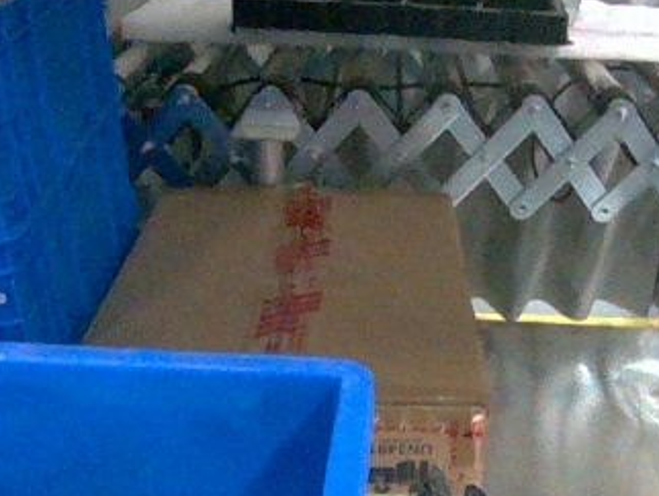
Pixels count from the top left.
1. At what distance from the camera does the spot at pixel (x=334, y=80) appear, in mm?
1106
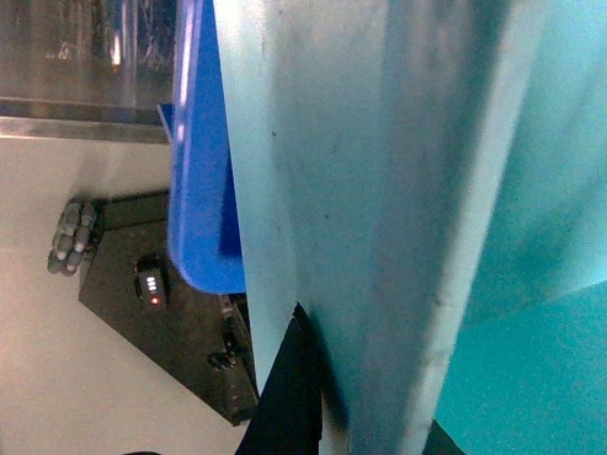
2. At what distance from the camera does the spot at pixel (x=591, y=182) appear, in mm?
205
